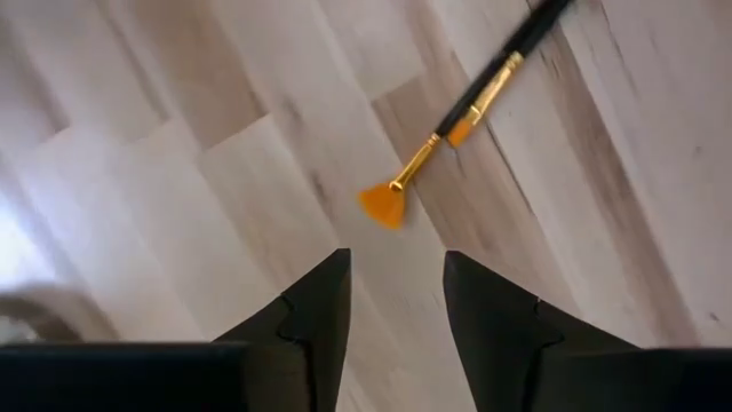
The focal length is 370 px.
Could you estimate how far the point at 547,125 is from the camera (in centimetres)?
16.8

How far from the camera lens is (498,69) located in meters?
0.16

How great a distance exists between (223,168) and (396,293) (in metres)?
0.11

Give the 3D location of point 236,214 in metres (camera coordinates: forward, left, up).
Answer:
(0.185, 0.066, -0.002)

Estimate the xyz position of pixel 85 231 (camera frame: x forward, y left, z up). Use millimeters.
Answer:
(192, 149, -11)

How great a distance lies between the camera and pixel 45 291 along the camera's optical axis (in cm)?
19.9

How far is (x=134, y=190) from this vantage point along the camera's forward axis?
187mm

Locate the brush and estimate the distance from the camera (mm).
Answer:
[482, 89], 166 mm

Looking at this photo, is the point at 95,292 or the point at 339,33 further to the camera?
the point at 95,292

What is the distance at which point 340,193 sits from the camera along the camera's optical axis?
18.0 cm

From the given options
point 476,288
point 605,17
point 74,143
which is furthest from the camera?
point 74,143

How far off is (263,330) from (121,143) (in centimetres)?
16.9

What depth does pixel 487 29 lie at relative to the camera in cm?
16.3

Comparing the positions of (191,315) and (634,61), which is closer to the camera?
(634,61)

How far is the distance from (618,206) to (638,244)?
2.1 centimetres

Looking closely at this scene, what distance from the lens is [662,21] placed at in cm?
15.7

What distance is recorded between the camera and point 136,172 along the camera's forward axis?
18.5 centimetres

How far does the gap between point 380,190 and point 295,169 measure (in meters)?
0.04
